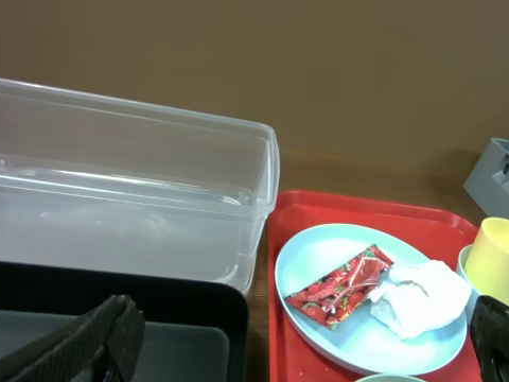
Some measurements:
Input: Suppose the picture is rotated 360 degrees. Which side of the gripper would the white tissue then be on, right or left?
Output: Right.
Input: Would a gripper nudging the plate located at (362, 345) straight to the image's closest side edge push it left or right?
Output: Right.
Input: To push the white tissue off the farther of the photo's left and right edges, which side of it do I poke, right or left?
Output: Right.
